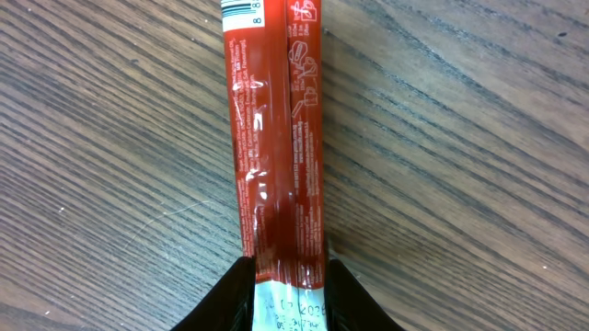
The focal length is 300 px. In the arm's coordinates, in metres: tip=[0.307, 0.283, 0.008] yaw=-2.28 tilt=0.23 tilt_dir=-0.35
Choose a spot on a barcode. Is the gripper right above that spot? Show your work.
Barcode: pixel (244, 21)
Going straight down, the gripper lands at: (291, 273)
Gap right in the picture ≈ -0.013 m
Gap up in the picture ≈ 0.075 m
Picture right, in the arm's axes = (cos(yaw), sin(yaw)) = (cos(-2.28), sin(-2.28)) = (-0.651, -0.759)
Picture up, in the arm's axes = (-sin(yaw), cos(yaw)) = (0.759, -0.651)
Move = gap right × picture right + gap up × picture up = -0.013 × (-0.651, -0.759) + 0.075 × (0.759, -0.651) = (0.065, -0.039) m
Target = tip + move = (0.307, 0.283) + (0.065, -0.039) = (0.372, 0.244) m
Length of the move = √(0.065² + (-0.039)²) = 0.076 m
Lined up (within 0.02 m)? 0.076 ≥ 0.02, so no
